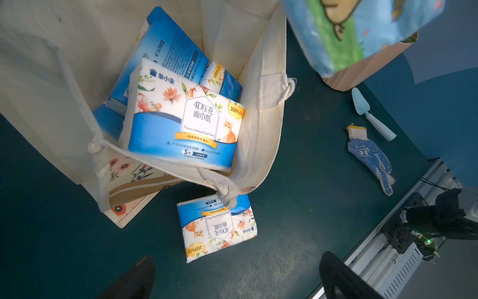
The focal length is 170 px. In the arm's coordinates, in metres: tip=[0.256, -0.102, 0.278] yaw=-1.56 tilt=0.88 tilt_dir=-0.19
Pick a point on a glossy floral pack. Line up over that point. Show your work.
Glossy floral pack: pixel (216, 226)
Going straight down, the gripper lands at: (209, 237)
Offset right in the image ≈ 0.011 m
Offset up in the image ≈ 0.014 m
Image right, in the arm's axes = (cos(yaw), sin(yaw)) = (cos(-1.56), sin(-1.56)) = (0.011, -1.000)
Image up, in the arm's axes = (-sin(yaw), cos(yaw)) = (1.000, 0.011)
Move = offset right * image right + offset up * image up = 0.011 * (0.011, -1.000) + 0.014 * (1.000, 0.011) = (0.014, -0.011) m
New position = tip + move = (0.256, -0.102) + (0.014, -0.011) = (0.270, -0.113) m
Distance to move = sqrt(0.014^2 + (-0.011)^2) = 0.018 m
Lined up to begin with (within 0.02 m)? 0.018 < 0.02, so yes
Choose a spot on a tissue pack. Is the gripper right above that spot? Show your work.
Tissue pack: pixel (218, 80)
Going straight down, the gripper lands at: (209, 237)
Offset right in the image ≈ -0.008 m, ignoring height (the point only appears right of the landing spot because of the viewpoint)
Offset up in the image ≈ 0.207 m
Image right, in the arm's axes = (cos(yaw), sin(yaw)) = (cos(-1.56), sin(-1.56)) = (0.011, -1.000)
Image up, in the arm's axes = (-sin(yaw), cos(yaw)) = (1.000, 0.011)
Move = offset right * image right + offset up * image up = -0.008 * (0.011, -1.000) + 0.207 * (1.000, 0.011) = (0.207, 0.010) m
New position = tip + move = (0.256, -0.102) + (0.207, 0.010) = (0.463, -0.092) m
Distance to move = sqrt(0.207^2 + 0.010^2) = 0.207 m
Lined up (within 0.02 m)? 0.207 >= 0.02, so no
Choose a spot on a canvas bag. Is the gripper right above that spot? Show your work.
Canvas bag: pixel (67, 42)
Going straight down, the gripper lands at: (209, 237)
Offset right in the image ≈ -0.179 m
Offset up in the image ≈ 0.191 m
Image right, in the arm's axes = (cos(yaw), sin(yaw)) = (cos(-1.56), sin(-1.56)) = (0.011, -1.000)
Image up, in the arm's axes = (-sin(yaw), cos(yaw)) = (1.000, 0.011)
Move = offset right * image right + offset up * image up = -0.179 * (0.011, -1.000) + 0.191 * (1.000, 0.011) = (0.189, 0.181) m
New position = tip + move = (0.256, -0.102) + (0.189, 0.181) = (0.445, 0.079) m
Distance to move = sqrt(0.189^2 + 0.181^2) = 0.262 m
Lined up (within 0.02 m)? 0.262 >= 0.02, so no
